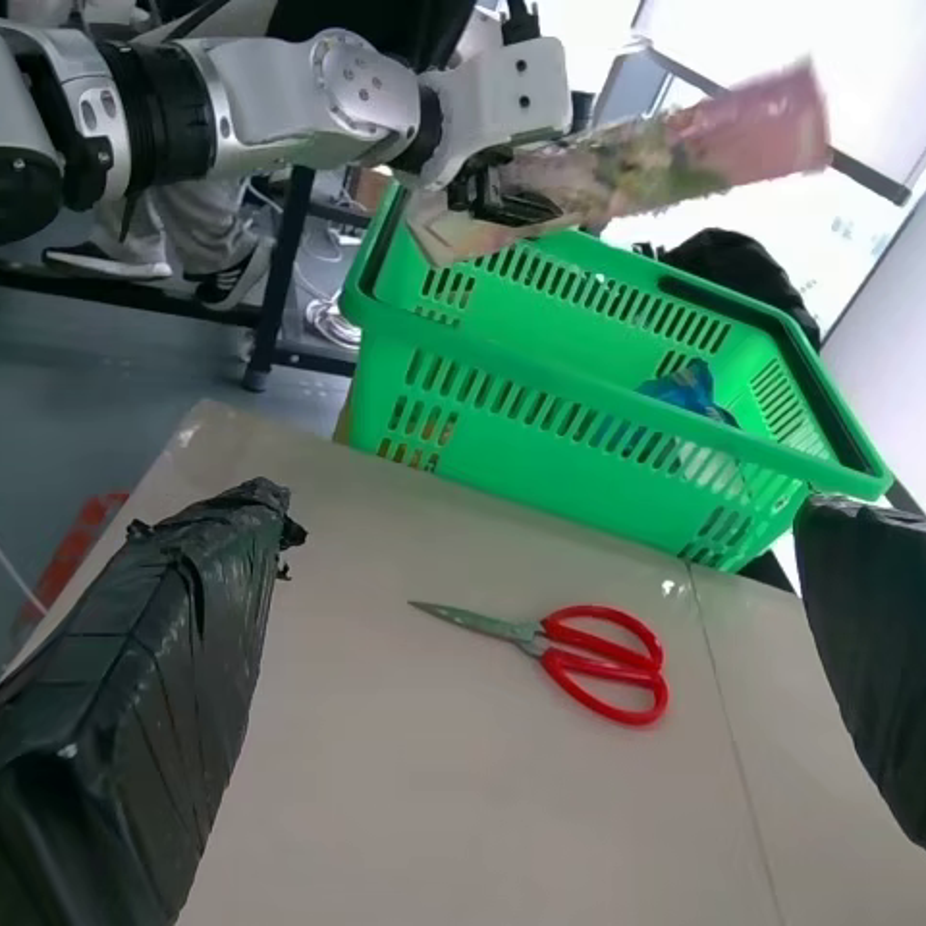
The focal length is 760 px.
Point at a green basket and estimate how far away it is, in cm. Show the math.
Location: (624, 415)
Opposite edges: (344, 298), (893, 482)
Apparent size = sqrt((893 - 344)**2 + (482 - 298)**2) = 579 px
Physical size ~ 37.2 cm
Distance from the camera = focal length * physical size / apparent size = 760 * 37.2 / 579 = 48.8 cm
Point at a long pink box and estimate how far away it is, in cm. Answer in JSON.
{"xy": [683, 141], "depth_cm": 40.5}
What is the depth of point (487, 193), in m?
0.410
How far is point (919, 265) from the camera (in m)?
1.030
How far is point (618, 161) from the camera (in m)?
0.413
